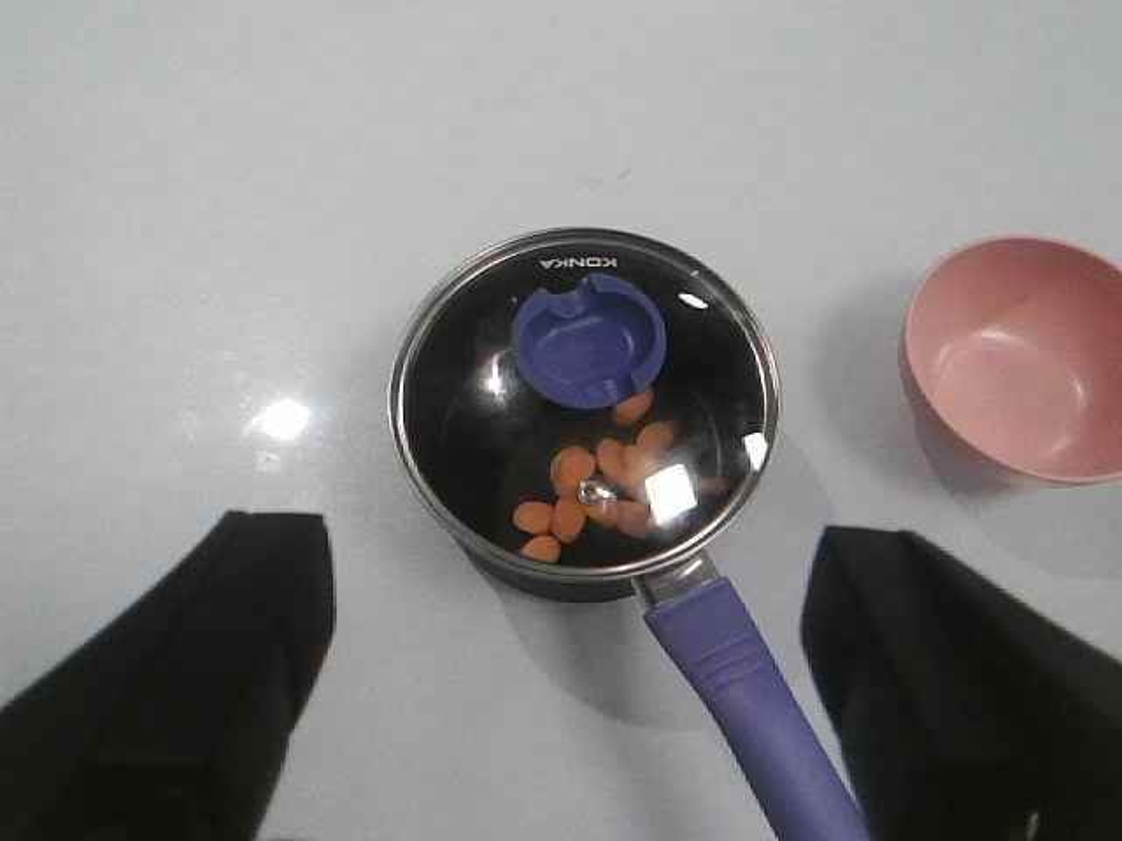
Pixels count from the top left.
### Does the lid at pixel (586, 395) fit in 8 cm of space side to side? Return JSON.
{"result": false}

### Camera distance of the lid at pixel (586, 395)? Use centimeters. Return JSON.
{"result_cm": 32.8}

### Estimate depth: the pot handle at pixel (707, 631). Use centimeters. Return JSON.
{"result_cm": 34.1}

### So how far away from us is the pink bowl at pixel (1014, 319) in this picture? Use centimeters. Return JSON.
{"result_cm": 47.8}

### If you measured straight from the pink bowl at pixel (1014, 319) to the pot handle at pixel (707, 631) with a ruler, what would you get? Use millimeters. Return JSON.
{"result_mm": 270}

